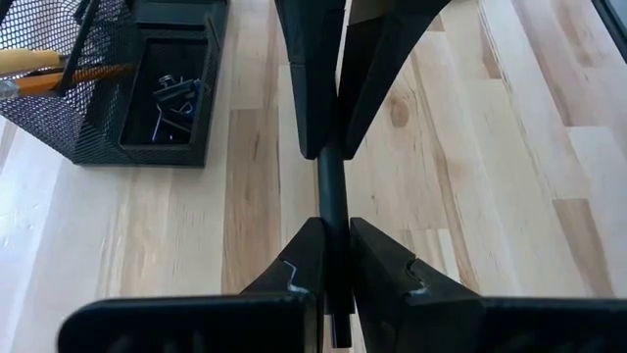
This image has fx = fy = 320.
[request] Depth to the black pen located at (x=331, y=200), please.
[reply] About 10.0 centimeters.
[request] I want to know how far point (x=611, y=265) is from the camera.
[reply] Depth: 24.9 centimeters.
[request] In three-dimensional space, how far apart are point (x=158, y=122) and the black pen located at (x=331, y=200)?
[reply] approx 22.2 centimeters
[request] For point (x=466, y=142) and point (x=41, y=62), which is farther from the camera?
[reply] Point (x=466, y=142), I'd say.
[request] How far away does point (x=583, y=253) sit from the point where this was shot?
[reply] 25.2 centimeters.
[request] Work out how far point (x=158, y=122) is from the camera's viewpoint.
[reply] That's 26.6 centimeters.
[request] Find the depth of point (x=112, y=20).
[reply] Its depth is about 22.7 centimeters.
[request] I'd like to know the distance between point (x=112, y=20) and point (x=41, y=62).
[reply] My estimate is 8.2 centimeters.
